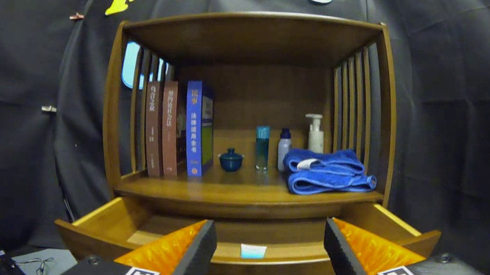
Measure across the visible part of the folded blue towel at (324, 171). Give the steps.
True size ≈ 16.7 cm
Opposite edges: (285, 171), (365, 171)
Size in the image = 365 - 285 = 80 px
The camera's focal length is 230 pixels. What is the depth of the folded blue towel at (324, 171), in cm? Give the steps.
Distance = focal length * true size / size in the image = 230 * 16.7 / 80 = 48.0 cm
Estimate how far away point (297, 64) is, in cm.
69.4
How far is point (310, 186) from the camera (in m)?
0.427
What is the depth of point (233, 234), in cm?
42.0
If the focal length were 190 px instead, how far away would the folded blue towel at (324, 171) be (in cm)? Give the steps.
Distance = focal length * true size / size in the image = 190 * 16.7 / 80 = 39.7 cm
